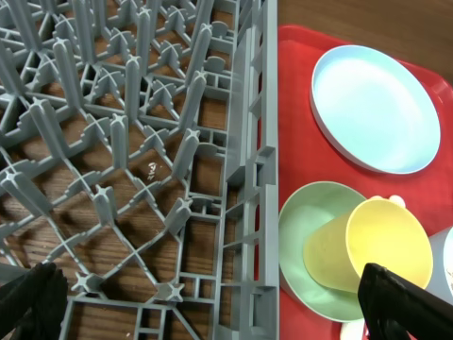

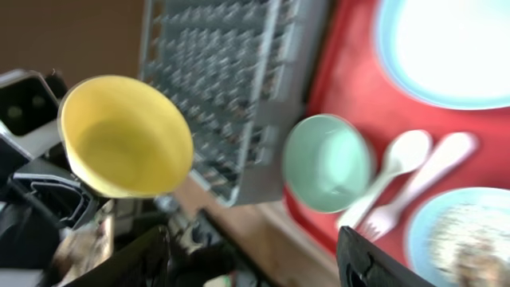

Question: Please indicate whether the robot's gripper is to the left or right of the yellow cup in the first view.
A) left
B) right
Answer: A) left

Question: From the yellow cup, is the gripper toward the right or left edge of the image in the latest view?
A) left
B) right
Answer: B) right

